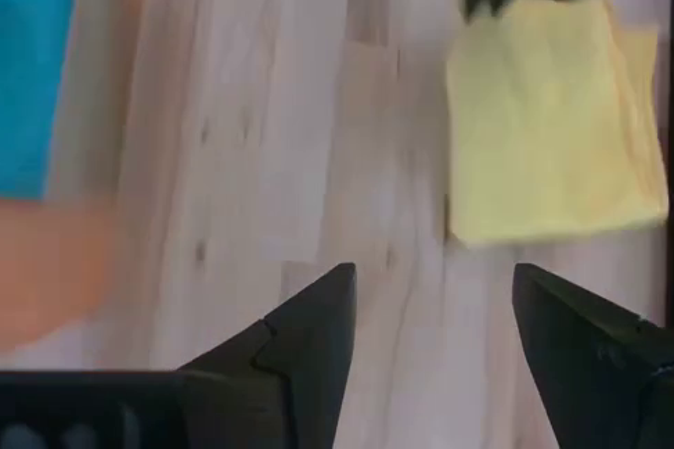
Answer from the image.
| the bright yellow microfiber towel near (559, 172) sideways distance from gripper | Right by 8.5 cm. |
| TCP to the bright yellow microfiber towel along tool axis | 15.4 cm. |
